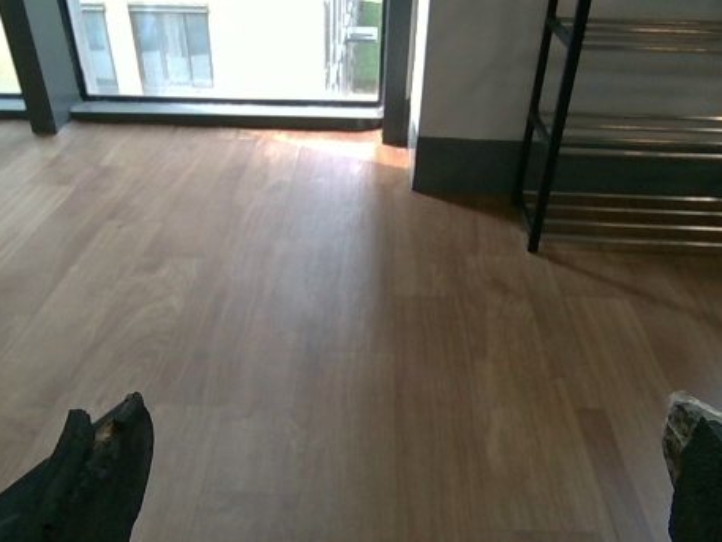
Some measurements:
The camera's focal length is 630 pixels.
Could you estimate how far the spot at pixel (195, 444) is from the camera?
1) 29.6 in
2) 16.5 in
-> 1
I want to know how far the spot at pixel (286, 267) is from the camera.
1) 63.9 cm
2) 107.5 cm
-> 2
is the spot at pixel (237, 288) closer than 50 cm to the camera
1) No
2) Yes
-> 1
